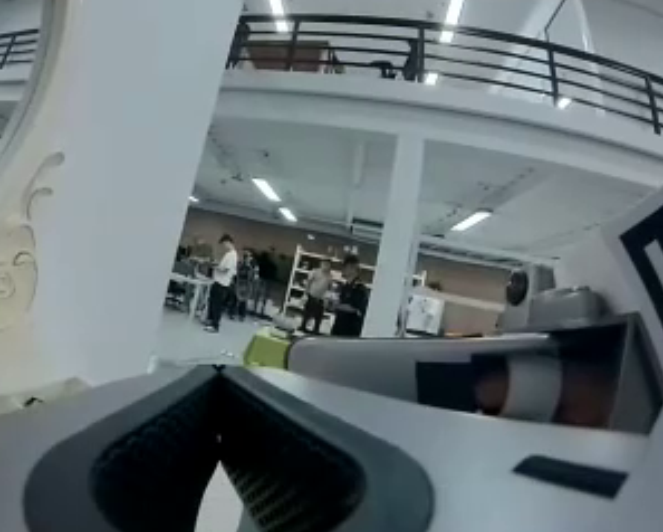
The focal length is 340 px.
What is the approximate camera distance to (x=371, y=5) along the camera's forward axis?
4.245 m

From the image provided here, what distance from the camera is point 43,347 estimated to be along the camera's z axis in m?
0.465

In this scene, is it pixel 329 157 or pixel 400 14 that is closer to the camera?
pixel 329 157

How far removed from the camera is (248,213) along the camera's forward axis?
577.4 cm

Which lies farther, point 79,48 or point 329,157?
point 329,157

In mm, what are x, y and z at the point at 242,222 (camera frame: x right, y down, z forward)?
(-1585, -766, 5883)

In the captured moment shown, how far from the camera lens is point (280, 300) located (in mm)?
5978

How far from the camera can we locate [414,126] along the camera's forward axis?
8.988ft

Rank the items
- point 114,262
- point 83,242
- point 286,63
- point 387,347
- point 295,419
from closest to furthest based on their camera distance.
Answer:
point 295,419 → point 387,347 → point 83,242 → point 114,262 → point 286,63

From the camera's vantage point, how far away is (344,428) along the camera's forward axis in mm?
80

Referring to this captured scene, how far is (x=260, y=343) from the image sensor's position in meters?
3.093

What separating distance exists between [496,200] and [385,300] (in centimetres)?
259.2

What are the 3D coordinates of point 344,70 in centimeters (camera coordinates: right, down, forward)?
(23.9, -205.2, 327.2)

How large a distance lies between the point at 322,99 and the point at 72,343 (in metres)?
2.884

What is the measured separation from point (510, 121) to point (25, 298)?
3.202 metres

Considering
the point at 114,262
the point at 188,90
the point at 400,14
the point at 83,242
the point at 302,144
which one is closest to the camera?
the point at 83,242

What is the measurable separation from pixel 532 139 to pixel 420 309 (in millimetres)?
4496

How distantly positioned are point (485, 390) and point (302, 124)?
3.115m

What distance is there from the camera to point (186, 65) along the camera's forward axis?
2.447 ft

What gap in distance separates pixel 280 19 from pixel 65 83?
3754 millimetres

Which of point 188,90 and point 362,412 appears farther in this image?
point 188,90

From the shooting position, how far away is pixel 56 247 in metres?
0.448

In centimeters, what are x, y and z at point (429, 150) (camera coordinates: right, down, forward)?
(92.1, -99.8, 299.9)
